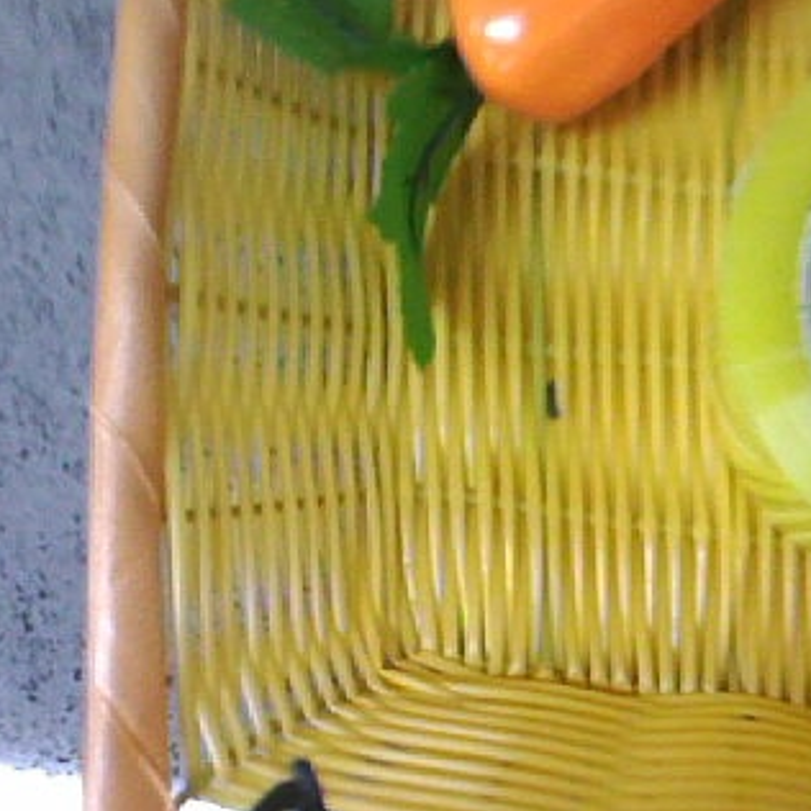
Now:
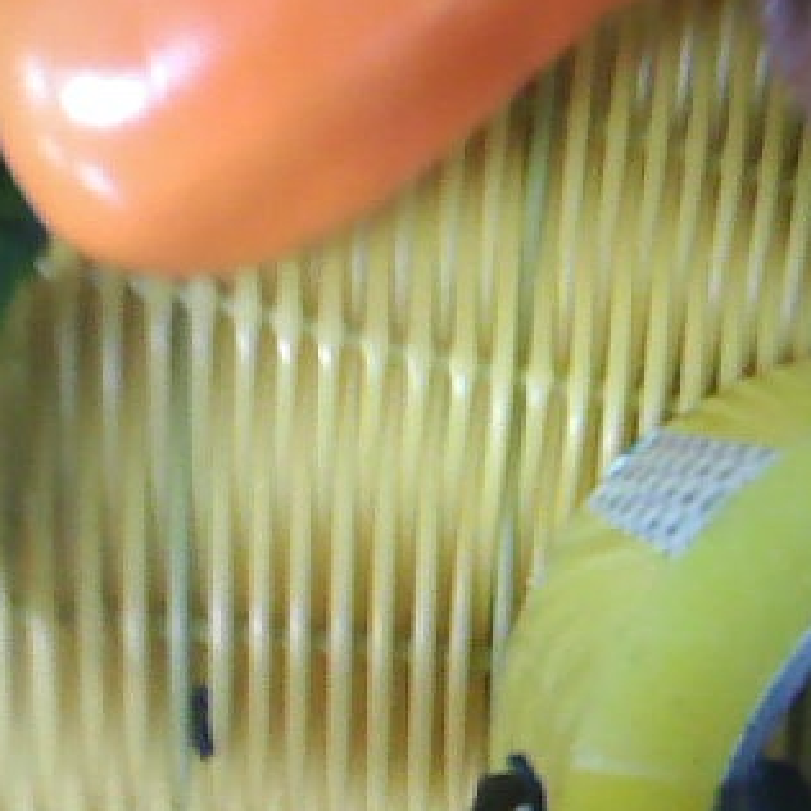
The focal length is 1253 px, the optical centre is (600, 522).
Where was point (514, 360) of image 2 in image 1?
[723, 182]
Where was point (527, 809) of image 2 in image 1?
on the gripper
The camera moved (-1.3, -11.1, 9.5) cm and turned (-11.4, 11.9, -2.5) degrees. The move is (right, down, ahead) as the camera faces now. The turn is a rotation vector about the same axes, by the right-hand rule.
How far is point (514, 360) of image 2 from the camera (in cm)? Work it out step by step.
In image 1: (723, 182)
Lens distortion: small
Corrected for the turn = (723, 182) rotated by (11.4, -11.9, 2.5) degrees = (482, -105)
Shift in y = -105 - 360 = -465 px
Pixels from centre = -105 - 522 = -627 px
Depth = (focal length × move down - pixels from centre × move ahead) / shift = (1253 × (-11.1) - (-627) × 9.5) / (-465) = (-13908.3 - (-5956.5)) / (-465) = -7951.8 / (-465) = 17.1 cm
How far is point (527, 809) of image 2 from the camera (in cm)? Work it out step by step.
In image 1: it moves with the camera, so can't triangulate
Depth ≈ 10.4 cm
